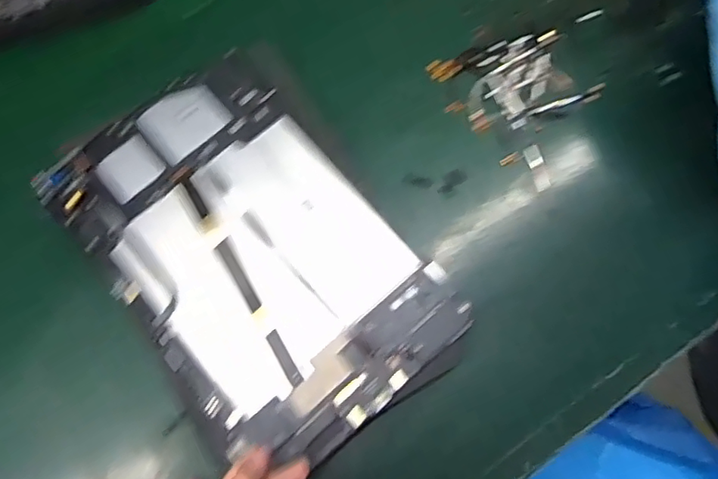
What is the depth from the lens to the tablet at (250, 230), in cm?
32.9
